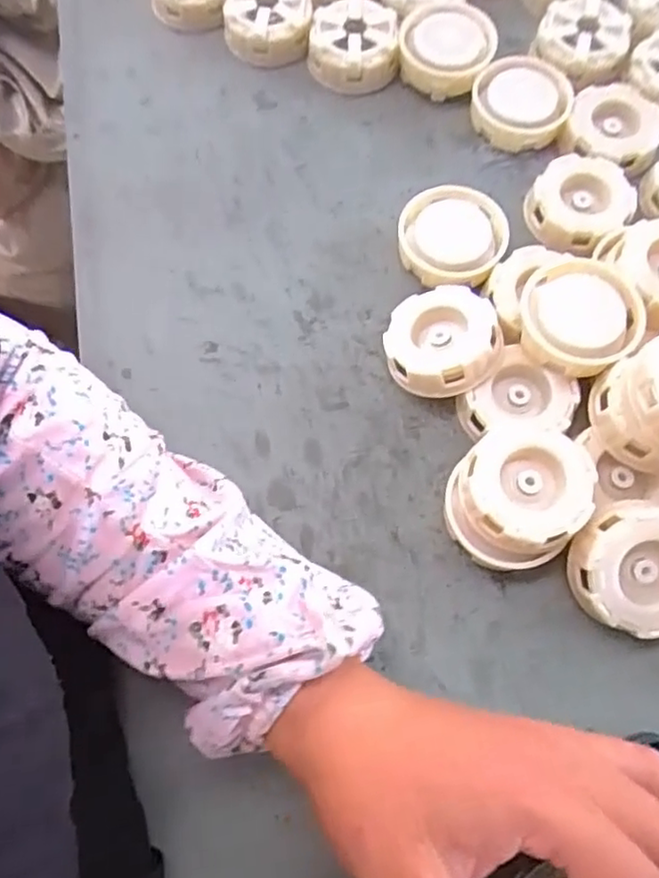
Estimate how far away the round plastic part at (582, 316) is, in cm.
35.5
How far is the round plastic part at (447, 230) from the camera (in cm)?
39.1
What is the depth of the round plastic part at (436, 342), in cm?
36.0
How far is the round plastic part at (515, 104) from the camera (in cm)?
43.4
